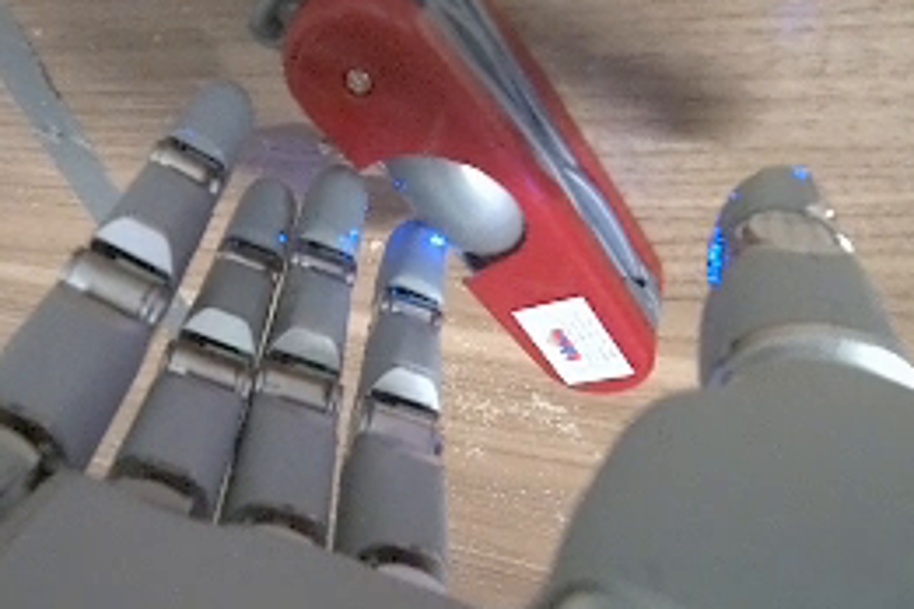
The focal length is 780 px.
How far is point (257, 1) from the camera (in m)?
0.165
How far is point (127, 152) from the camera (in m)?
0.221
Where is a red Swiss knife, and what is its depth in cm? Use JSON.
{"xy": [418, 85], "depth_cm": 13.6}
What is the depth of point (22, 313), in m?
0.330
